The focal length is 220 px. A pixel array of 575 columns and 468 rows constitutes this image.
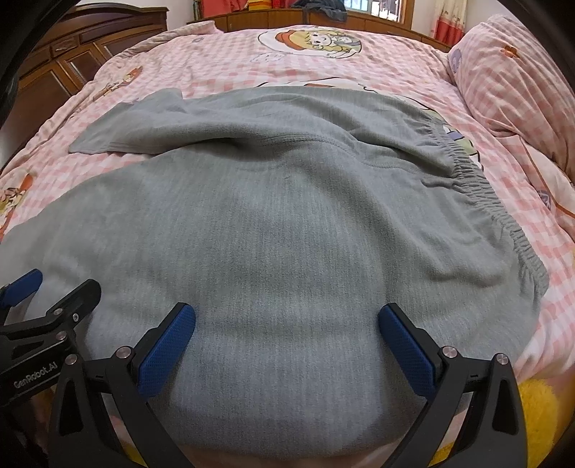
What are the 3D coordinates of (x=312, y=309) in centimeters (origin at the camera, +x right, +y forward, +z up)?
(1.1, 9.6, -3.0)

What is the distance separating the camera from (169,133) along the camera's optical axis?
157 millimetres

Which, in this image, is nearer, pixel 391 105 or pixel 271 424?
pixel 271 424

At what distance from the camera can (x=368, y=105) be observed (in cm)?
23.6

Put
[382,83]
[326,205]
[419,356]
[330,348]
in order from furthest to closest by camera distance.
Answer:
1. [382,83]
2. [326,205]
3. [330,348]
4. [419,356]

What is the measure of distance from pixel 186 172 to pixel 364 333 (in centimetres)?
15.0

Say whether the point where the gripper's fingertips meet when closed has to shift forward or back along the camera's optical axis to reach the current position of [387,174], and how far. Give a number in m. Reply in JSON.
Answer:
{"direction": "forward", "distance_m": 0.021}

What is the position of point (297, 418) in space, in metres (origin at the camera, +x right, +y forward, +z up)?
(0.004, 0.070, -0.073)

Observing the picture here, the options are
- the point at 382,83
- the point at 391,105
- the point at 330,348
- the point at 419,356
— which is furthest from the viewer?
the point at 382,83

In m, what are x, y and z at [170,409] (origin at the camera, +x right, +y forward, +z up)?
(-0.053, 0.068, -0.076)

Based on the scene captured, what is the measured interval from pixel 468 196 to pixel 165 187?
0.787 feet

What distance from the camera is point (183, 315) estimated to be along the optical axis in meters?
0.086

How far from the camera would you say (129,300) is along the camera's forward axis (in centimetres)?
9.2

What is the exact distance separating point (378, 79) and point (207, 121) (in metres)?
0.388

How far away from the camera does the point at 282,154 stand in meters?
0.149

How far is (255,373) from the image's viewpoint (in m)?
0.081

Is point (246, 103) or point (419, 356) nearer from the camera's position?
point (419, 356)

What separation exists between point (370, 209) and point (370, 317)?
0.063m

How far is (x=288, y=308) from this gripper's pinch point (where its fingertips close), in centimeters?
3.4

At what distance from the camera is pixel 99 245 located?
0.358ft

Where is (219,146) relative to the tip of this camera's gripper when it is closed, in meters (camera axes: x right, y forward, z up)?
(-0.057, 0.034, 0.114)

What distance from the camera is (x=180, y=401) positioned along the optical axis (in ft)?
0.232

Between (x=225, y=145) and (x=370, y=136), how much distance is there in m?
0.126

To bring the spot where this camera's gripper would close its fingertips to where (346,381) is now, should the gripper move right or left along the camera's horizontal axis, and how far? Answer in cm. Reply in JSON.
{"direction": "right", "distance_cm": 2.4}

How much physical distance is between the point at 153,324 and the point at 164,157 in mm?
132

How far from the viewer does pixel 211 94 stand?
0.290 metres
